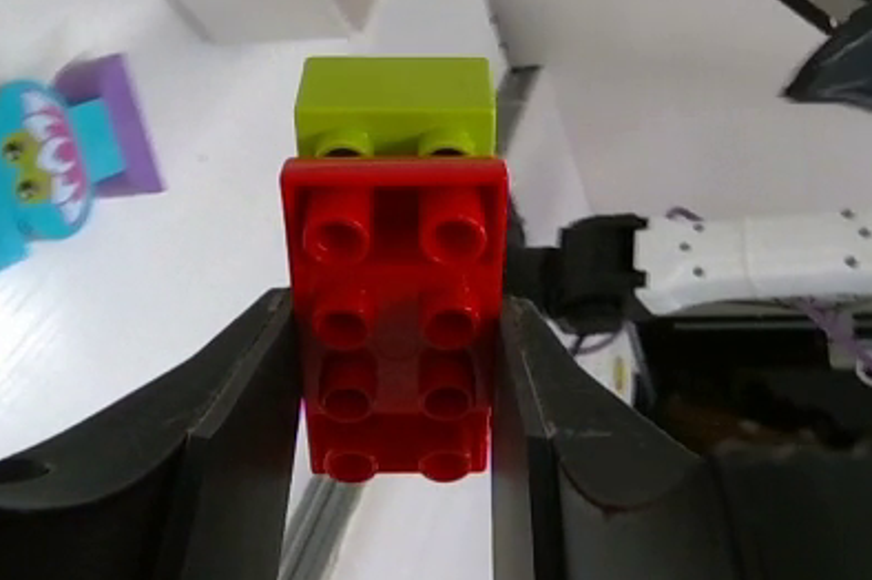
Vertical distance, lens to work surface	31.2 centimetres
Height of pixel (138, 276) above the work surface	0.0 centimetres
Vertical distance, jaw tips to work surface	23.5 centimetres
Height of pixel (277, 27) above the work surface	5.4 centimetres
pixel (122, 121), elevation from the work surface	3.1 centimetres
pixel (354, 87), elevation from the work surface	24.0 centimetres
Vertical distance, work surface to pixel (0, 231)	3.1 centimetres
